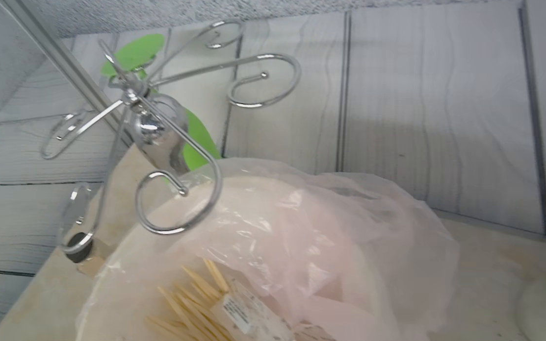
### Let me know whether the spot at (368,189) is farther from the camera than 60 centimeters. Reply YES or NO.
NO

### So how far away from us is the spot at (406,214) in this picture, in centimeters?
about 24.0 centimeters

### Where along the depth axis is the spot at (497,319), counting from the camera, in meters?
about 0.366 meters

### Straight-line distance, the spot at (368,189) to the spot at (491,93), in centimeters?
about 14.6 centimeters

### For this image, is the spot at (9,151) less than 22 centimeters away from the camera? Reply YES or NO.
NO

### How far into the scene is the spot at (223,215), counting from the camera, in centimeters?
about 23.5 centimeters

